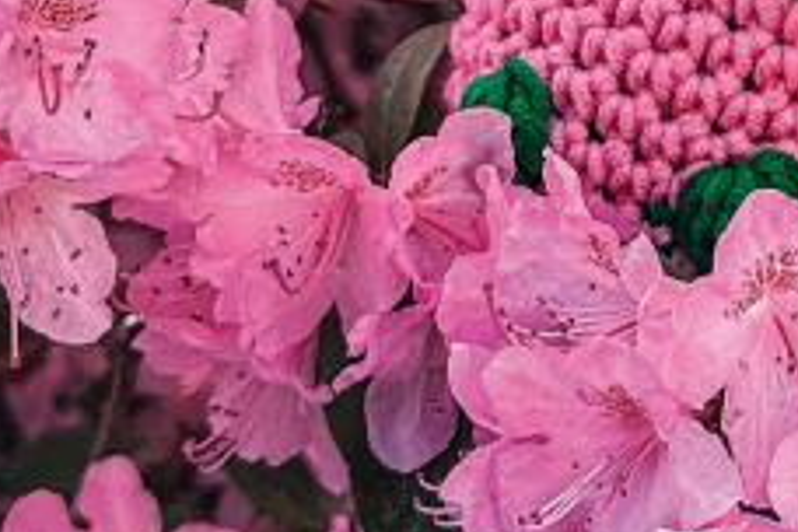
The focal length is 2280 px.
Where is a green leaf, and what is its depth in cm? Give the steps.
Location: (400, 96)
Opposite edges: (372, 169), (432, 26)
Span in the image = √((432 - 372)² + (169 - 26)²) = 155 px
True span ≈ 3.3 cm
Depth = focal length × true span / span in the image = 2280 × 3.3 / 155 = 48.5 cm
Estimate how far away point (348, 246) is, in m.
0.434
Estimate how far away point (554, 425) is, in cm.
38.9
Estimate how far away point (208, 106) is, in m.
0.432
